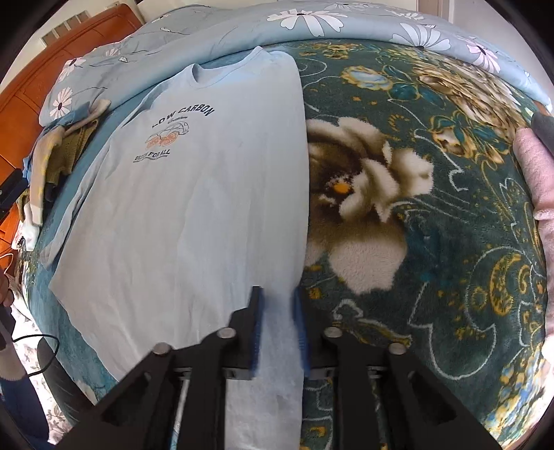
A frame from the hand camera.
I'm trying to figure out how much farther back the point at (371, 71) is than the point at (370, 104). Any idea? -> 32 millimeters
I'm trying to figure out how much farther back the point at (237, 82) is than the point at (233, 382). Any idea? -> 139 millimeters
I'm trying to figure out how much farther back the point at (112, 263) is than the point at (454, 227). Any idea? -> 62 millimeters
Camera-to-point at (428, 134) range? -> 151 millimeters
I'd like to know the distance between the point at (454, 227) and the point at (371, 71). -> 254 millimeters
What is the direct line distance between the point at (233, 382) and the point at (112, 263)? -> 177 millimeters
